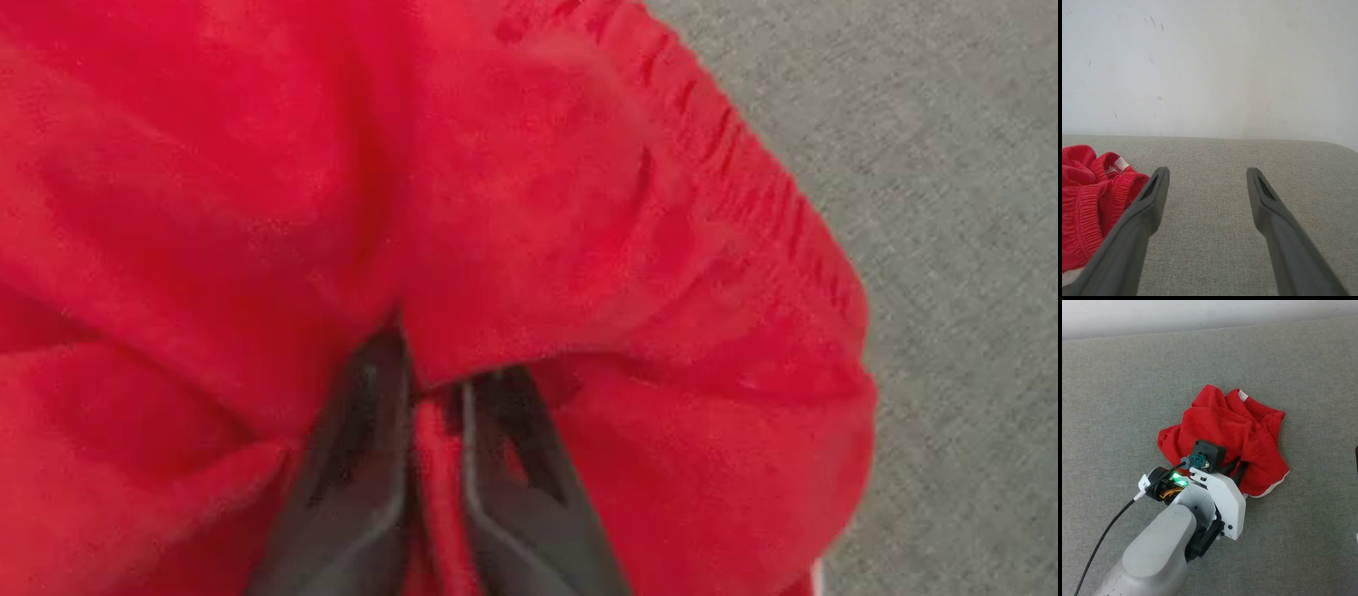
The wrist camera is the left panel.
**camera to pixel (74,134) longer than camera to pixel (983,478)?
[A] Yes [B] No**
B

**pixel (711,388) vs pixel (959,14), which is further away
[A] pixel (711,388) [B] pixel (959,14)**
B

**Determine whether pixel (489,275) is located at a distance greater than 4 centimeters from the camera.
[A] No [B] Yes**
B

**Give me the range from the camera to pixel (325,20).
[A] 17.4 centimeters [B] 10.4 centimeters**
B

